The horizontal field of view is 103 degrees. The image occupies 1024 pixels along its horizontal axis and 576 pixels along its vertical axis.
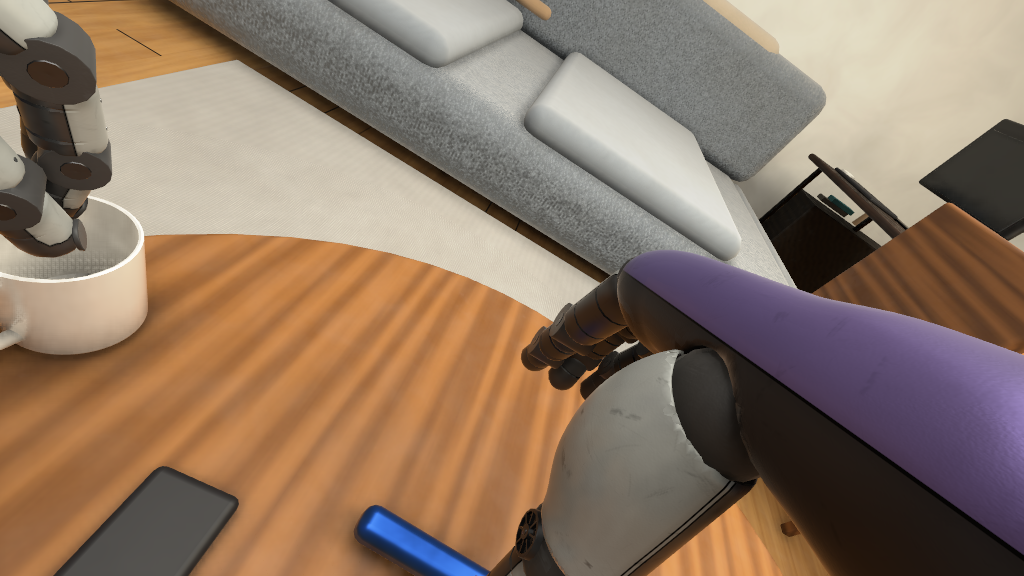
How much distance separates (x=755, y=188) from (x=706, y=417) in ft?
11.527

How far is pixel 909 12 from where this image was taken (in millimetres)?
2311

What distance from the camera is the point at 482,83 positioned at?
1.474 m

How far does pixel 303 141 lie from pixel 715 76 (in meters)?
2.207

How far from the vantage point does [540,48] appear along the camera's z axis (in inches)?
93.03

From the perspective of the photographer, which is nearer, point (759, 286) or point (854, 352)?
point (854, 352)

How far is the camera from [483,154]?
140.9 centimetres

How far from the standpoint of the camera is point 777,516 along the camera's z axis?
1.307 m

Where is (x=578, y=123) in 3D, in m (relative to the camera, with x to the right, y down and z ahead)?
(0.232, -0.573, 1.420)

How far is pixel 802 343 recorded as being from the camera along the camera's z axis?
0.097 m

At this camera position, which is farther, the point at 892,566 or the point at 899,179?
the point at 899,179

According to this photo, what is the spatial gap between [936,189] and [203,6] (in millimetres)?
3182

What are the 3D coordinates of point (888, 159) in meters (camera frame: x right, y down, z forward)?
(2.545, -0.869, 2.755)

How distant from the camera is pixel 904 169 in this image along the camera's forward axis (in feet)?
9.087

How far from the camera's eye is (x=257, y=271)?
45.4 cm

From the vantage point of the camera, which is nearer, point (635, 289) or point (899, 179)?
point (635, 289)

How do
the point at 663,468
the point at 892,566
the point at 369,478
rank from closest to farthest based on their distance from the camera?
the point at 892,566 < the point at 663,468 < the point at 369,478

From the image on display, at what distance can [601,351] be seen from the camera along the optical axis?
32.1 cm

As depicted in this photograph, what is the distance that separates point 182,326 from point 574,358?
0.361 metres

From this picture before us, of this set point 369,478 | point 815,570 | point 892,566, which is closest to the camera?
point 892,566

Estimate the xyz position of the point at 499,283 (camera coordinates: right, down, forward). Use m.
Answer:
(-0.041, -0.015, 1.351)

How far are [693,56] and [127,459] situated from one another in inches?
108.85
